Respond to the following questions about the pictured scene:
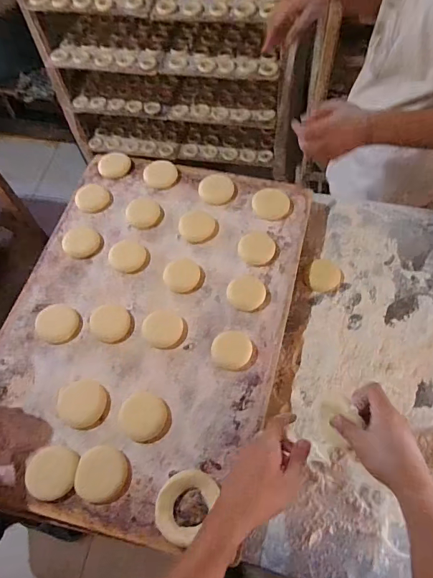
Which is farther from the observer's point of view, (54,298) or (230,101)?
(230,101)

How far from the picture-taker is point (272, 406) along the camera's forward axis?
590mm

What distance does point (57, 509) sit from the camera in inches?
19.58

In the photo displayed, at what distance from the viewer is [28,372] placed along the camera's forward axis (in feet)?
1.97

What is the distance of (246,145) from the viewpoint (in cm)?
184.7

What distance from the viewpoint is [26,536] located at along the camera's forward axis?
51.52 inches

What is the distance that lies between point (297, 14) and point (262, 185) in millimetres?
374

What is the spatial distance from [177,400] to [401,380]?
336 millimetres

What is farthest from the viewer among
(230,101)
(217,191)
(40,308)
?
(230,101)

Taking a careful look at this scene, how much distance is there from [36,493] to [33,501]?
1.4 centimetres

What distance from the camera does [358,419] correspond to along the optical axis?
47.1 cm

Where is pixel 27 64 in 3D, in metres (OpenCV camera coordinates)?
(-0.755, -0.892, 1.721)

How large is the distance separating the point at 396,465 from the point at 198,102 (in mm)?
1652

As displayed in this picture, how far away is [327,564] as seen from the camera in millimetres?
470

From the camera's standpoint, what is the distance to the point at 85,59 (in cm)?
157.0

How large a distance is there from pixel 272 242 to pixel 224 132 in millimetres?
1337

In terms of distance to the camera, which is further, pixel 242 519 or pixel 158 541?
pixel 158 541

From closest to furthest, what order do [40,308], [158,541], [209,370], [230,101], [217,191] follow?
[158,541], [209,370], [40,308], [217,191], [230,101]

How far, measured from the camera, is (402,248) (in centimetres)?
71.4

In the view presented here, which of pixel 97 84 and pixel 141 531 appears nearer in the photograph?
pixel 141 531

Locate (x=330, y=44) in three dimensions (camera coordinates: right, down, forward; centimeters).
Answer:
(35.1, -74.6, 129.1)

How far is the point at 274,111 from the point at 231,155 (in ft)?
0.92

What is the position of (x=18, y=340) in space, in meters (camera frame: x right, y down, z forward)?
(-0.306, 0.082, 0.626)
